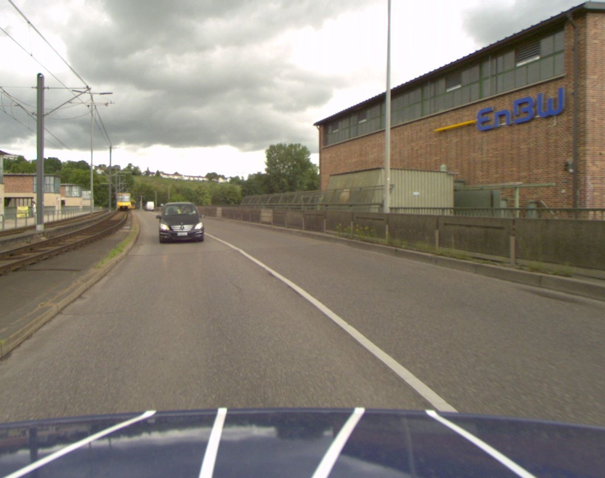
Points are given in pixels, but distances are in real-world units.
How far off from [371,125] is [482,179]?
1063 cm

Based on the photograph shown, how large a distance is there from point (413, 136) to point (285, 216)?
1088 cm

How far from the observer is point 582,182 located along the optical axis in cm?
1789

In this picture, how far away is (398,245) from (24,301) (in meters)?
9.13

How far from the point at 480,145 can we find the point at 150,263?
1781cm

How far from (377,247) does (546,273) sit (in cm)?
501

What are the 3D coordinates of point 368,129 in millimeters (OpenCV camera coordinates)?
(4588, -8246, 31227)

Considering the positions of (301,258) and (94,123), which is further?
(94,123)

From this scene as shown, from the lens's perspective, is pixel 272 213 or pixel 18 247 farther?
pixel 272 213

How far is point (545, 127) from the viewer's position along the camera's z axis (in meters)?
19.0

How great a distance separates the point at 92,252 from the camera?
461 inches

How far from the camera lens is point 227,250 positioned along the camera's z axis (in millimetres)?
13706

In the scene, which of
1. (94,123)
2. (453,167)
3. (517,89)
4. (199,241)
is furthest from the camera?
(94,123)

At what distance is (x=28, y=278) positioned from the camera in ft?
24.8

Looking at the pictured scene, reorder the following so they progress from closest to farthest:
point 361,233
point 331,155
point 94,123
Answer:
point 361,233 → point 94,123 → point 331,155

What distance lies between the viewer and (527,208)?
2005 centimetres

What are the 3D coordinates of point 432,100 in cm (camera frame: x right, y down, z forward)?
(723, -809, 2499)

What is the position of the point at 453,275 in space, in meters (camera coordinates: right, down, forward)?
(2.99, 0.72, 9.34)

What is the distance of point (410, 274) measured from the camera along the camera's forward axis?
964 centimetres

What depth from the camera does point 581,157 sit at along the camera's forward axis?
17.8 metres

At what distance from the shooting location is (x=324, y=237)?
1605 cm

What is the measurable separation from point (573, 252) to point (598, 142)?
12997mm

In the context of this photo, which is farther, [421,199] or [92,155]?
[92,155]
